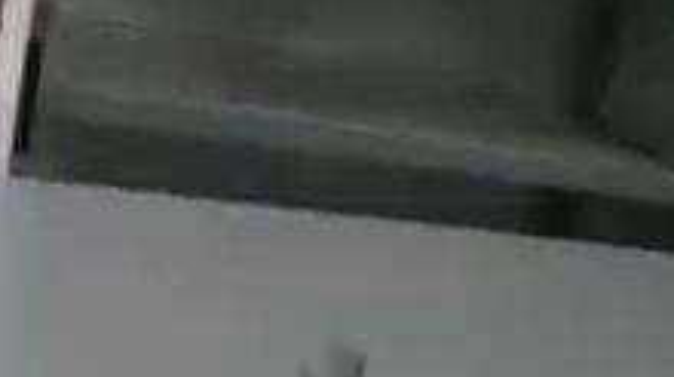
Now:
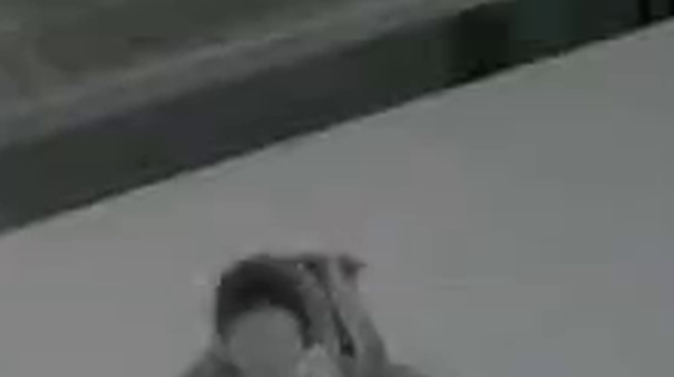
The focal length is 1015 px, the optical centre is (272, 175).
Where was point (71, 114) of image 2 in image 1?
[222, 127]
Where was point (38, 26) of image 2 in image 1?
[183, 35]
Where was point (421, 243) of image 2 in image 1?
out of view
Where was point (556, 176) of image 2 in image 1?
out of view
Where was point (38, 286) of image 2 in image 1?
[344, 266]
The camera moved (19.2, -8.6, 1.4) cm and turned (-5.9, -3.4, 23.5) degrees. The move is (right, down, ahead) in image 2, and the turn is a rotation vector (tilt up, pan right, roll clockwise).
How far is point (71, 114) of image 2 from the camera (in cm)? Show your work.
In image 1: (222, 127)
Lens distortion: small
Corrected for the turn = (222, 127) rotated by (5.9, 3.4, -23.5) degrees = (244, 36)
Shift in x = 244 - 71 = 173 px
Pixels from centre = 244 - 272 = -28 px
Depth = (focal length × move right - pixels from centre × move ahead) / shift = (1015 × 19.2 - (-28) × 1.4) / 173 = (19488 - (-39.2)) / 173 = 19527.2 / 173 = 112.9 cm
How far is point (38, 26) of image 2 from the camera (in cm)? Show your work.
In image 1: (183, 35)
Lens distortion: small
Corrected for the turn = (183, 35) rotated by (5.9, 3.4, -23.5) degrees = (170, -34)
Shift in x = 170 - 38 = 132 px
Pixels from centre = 170 - 272 = -102 px
Depth = (focal length × move right - pixels from centre × move ahead) / shift = (1015 × 19.2 - (-102) × 1.4) / 132 = (19488 - (-142.8)) / 132 = 19630.8 / 132 = 148.7 cm
